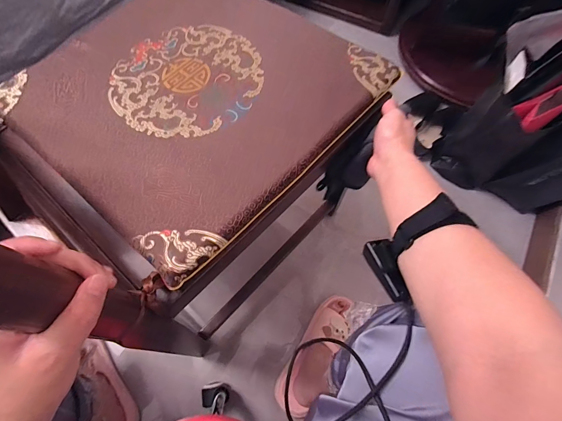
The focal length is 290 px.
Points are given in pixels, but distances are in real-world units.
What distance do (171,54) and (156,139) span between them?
167 mm

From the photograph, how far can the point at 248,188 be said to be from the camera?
13.75 inches

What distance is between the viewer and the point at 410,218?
29.5 centimetres

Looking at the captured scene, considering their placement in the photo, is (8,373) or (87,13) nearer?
(8,373)

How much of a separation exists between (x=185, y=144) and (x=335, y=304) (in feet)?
1.733

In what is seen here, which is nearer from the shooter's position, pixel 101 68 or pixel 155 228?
pixel 155 228

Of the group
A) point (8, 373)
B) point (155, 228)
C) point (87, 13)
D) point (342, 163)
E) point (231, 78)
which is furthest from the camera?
point (87, 13)

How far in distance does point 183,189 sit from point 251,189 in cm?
8.2

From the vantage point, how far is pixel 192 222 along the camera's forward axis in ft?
1.074

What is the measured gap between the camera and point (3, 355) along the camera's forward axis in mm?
169

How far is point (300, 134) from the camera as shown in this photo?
0.386 metres

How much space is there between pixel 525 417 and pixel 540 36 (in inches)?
33.88

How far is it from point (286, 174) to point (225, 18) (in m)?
0.398

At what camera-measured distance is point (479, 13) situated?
1094 mm

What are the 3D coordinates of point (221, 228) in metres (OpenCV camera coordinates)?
(-0.068, 0.019, 0.326)

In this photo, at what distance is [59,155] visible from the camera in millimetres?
360

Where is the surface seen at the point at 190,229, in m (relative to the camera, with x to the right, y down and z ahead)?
(-0.102, 0.021, 0.324)

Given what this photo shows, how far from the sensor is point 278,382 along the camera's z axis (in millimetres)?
671

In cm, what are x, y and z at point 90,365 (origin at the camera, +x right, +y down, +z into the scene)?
(-37.9, 30.7, 56.6)

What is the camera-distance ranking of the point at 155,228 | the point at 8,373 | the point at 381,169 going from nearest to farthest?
the point at 8,373 → the point at 155,228 → the point at 381,169

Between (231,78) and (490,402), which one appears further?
(231,78)

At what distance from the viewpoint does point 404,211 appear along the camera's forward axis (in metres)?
0.308

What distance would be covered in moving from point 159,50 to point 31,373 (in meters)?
0.451
